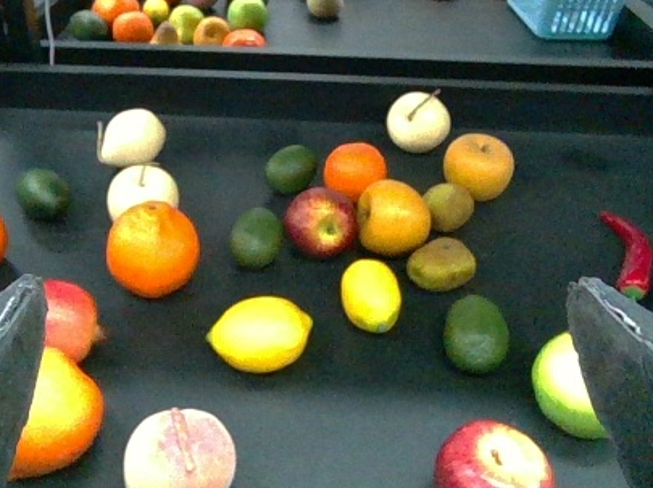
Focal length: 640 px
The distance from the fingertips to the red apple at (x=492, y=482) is 44.7 cm.
